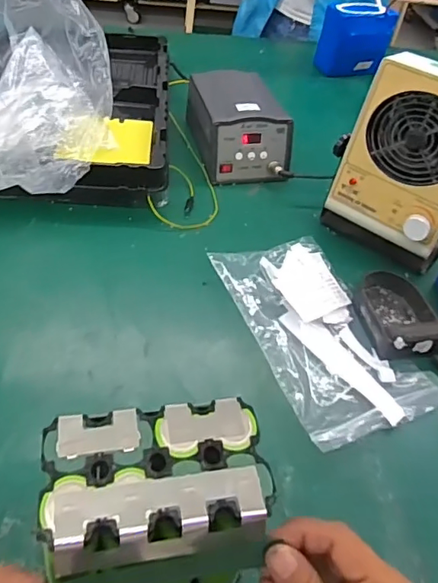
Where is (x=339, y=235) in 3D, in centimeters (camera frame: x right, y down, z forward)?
(16.3, -9.0, 71.7)

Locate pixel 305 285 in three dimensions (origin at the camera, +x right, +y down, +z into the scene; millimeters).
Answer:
(100, -21, 634)

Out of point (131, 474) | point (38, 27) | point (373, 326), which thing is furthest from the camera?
point (38, 27)

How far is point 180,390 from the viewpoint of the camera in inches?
21.13

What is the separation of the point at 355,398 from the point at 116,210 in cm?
36.7

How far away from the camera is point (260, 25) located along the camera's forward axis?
4.099 feet

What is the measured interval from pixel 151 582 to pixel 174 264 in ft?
1.015

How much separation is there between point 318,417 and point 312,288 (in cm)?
15.8

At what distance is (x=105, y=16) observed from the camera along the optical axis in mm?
2423

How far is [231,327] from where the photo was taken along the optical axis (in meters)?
0.595

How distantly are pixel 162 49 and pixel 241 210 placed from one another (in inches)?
15.80

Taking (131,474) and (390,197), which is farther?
(390,197)

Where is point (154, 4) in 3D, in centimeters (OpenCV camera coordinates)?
(-34.8, -154.2, 238.6)

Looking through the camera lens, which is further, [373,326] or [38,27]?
[38,27]

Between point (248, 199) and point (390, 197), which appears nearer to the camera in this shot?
point (390, 197)

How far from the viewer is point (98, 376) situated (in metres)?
0.530

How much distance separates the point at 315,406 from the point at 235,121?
15.62 inches

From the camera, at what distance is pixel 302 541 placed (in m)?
0.371

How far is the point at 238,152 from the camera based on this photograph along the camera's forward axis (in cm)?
73.3

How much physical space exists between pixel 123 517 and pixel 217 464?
0.062 meters

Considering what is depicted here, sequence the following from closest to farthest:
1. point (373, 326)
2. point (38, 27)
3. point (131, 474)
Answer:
point (131, 474) → point (373, 326) → point (38, 27)

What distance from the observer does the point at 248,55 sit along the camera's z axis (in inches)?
53.89

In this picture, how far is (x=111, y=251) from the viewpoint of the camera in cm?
64.0
